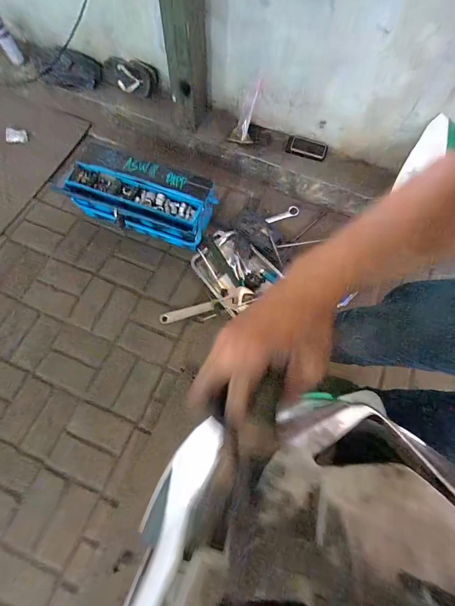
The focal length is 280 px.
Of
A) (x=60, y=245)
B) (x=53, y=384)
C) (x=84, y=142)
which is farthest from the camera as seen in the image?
(x=84, y=142)

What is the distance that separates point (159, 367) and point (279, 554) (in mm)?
877

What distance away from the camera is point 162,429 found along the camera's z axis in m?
0.976

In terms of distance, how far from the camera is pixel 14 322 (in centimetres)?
108.7

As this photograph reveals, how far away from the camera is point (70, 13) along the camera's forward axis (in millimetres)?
1274

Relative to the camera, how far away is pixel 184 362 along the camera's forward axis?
105.4 cm

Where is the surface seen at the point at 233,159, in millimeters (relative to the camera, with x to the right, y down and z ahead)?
(26, -653, 1301)

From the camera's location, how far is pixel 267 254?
118.5 centimetres

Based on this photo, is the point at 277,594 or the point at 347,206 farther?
the point at 347,206

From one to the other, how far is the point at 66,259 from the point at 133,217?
1.080ft

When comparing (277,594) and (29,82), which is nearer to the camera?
(277,594)

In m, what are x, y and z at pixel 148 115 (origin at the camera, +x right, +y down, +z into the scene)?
(-0.375, -0.891, 1.351)

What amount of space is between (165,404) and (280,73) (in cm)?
133.6

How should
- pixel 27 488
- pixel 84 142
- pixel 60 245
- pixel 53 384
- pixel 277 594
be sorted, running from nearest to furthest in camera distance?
pixel 277 594 < pixel 27 488 < pixel 53 384 < pixel 60 245 < pixel 84 142

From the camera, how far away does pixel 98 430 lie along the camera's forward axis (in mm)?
961

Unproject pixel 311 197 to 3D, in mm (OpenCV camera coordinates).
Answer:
(382, -485, 1302)

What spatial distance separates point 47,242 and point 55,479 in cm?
88.4

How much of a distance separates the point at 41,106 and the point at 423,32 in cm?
167.7

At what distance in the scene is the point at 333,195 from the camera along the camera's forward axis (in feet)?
4.093

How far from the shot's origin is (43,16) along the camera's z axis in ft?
4.293

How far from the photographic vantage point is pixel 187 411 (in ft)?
3.234

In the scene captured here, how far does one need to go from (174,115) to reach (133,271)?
2.699ft

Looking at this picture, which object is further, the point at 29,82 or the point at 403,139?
the point at 29,82
